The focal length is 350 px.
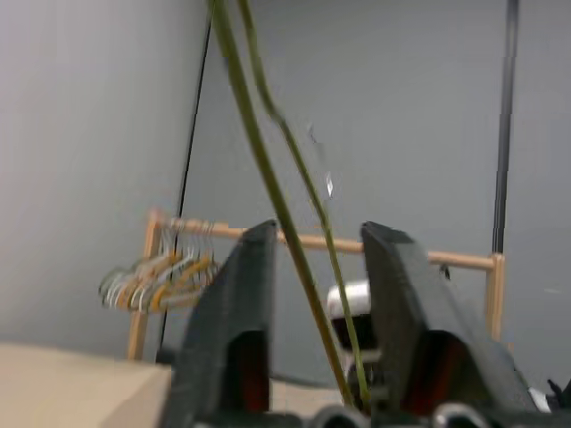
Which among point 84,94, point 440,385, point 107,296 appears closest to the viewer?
point 440,385

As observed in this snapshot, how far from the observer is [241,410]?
0.060 meters

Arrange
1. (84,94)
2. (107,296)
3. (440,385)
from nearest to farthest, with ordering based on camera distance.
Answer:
(440,385) → (107,296) → (84,94)

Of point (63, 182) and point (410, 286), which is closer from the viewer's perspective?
point (410, 286)

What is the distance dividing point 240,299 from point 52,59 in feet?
3.214

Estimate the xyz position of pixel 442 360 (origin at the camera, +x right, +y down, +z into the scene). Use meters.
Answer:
(0.028, 0.026, 0.062)

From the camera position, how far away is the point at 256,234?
88 mm

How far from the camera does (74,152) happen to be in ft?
2.941

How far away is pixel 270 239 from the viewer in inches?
3.44

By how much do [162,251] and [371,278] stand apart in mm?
777

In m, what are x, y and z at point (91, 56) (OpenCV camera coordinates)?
(-0.512, -0.423, 0.912)

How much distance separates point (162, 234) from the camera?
808 millimetres

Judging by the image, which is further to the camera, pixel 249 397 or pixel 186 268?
pixel 186 268

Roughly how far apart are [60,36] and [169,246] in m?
0.560

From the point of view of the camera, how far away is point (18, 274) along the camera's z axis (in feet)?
2.539

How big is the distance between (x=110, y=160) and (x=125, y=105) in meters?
0.183

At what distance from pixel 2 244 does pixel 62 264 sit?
18.7 cm

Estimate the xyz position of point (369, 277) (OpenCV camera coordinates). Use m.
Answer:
(0.021, 0.015, 0.089)

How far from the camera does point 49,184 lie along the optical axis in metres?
0.829

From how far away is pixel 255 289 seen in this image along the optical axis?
0.226 ft

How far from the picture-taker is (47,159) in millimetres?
815

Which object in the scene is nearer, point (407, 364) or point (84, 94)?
point (407, 364)

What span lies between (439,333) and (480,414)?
1.5cm
